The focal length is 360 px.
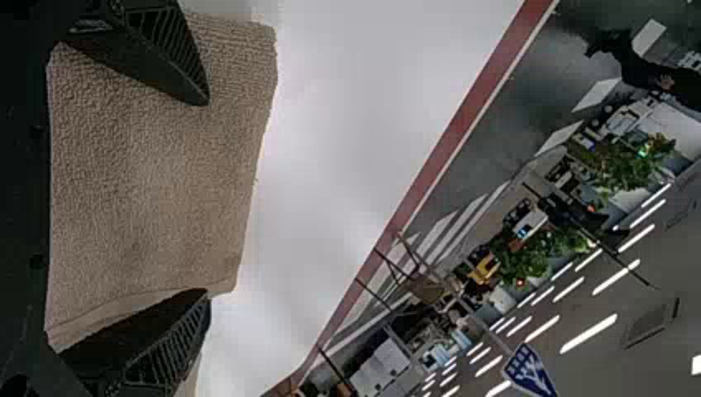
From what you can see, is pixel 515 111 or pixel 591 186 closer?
pixel 515 111

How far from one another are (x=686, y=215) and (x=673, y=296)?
136.17 inches

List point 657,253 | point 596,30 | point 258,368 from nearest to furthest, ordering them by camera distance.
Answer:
point 258,368
point 596,30
point 657,253

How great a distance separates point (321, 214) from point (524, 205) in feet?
28.877

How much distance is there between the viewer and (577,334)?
599.2cm

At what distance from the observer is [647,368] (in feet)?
12.571

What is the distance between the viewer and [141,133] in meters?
0.190

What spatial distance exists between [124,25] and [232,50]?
6.6cm

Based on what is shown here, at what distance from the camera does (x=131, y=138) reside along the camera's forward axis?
0.618 ft

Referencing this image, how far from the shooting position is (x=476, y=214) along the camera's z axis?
586.7 cm

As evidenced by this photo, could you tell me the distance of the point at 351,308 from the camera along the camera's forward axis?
478.8cm

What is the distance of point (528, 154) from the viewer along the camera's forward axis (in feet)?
18.107

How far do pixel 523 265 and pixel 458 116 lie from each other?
8.200 metres

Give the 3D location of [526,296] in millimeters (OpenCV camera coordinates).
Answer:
(4823, 2742, 9764)

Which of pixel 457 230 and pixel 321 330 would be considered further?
pixel 457 230

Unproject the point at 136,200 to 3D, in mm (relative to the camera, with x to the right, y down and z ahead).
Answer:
(-130, 2, 216)

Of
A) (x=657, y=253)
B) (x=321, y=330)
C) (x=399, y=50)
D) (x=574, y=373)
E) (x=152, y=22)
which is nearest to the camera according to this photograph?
(x=152, y=22)

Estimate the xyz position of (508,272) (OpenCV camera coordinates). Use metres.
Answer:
(4.239, 2.021, 9.590)

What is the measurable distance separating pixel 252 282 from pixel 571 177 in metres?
8.905

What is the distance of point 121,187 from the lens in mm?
203

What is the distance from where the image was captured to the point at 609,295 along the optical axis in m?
6.371

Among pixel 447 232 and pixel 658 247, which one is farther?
pixel 658 247

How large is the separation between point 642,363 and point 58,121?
17.905 feet
